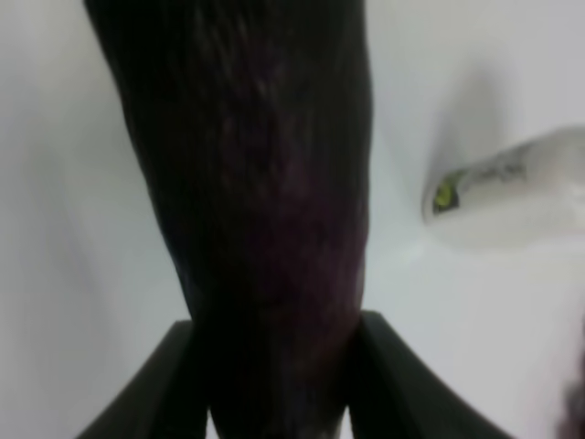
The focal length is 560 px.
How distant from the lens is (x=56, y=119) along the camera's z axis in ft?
0.992

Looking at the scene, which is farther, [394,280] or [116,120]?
[394,280]

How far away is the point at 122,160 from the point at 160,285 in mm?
72

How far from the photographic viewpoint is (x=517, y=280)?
15.29 inches

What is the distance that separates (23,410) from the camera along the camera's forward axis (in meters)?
0.275

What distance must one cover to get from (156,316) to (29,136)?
0.116m

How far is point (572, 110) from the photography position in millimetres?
436

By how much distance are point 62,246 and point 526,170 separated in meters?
0.240

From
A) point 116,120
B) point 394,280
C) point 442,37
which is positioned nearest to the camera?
point 116,120

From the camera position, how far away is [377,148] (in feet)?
1.209

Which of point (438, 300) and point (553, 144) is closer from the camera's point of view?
point (553, 144)

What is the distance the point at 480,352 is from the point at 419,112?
165 mm

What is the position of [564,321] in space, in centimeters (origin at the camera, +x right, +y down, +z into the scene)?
(18.6, 6.3, 39.6)

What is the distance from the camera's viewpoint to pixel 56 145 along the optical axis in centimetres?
30.0

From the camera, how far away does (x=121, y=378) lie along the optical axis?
29.3 cm

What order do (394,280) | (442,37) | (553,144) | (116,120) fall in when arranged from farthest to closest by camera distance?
1. (442,37)
2. (394,280)
3. (116,120)
4. (553,144)

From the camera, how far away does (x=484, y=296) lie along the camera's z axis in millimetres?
377

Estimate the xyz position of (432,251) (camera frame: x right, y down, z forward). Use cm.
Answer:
(8.9, 1.3, 37.0)

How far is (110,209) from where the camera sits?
0.998 ft

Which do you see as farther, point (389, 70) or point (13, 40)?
point (389, 70)

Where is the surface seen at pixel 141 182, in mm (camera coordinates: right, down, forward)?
(-87, -27, 312)

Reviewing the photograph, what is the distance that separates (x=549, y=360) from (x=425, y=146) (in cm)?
16.9

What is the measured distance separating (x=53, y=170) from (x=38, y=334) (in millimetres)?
85
